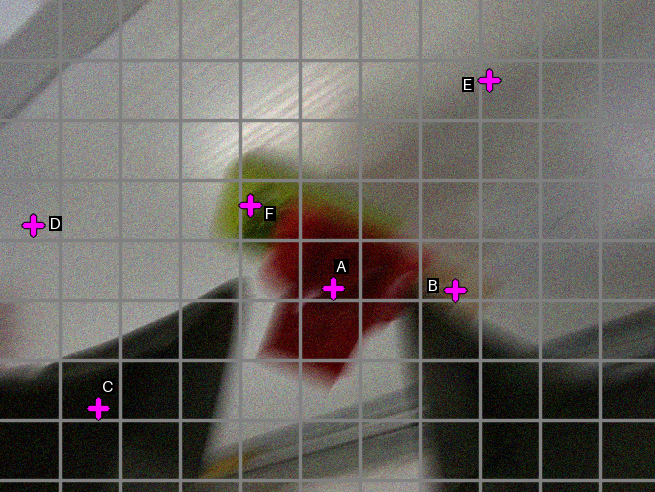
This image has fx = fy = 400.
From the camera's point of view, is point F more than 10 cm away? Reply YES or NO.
YES
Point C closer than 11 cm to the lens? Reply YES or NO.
YES
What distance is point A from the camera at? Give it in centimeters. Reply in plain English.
It's roughly 13.5 cm from the lens.
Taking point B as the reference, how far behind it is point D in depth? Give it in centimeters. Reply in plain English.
Just about 4.9 cm.
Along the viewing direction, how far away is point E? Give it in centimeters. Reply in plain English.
15.5 cm or so.
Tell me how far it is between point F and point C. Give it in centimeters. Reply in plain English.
11.8 cm
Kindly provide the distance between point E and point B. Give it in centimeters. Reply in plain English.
It comes to 8.8 cm.
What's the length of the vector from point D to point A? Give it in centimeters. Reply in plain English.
Around 19.7 cm, point to point.
